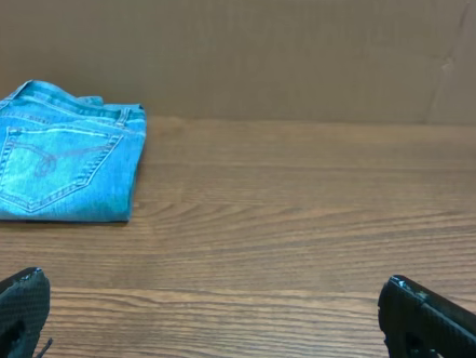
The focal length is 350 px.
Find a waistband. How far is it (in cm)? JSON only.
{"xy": [41, 91], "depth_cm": 52.6}
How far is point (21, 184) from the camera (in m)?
0.372
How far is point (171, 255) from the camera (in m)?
0.335
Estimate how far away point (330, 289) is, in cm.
30.4
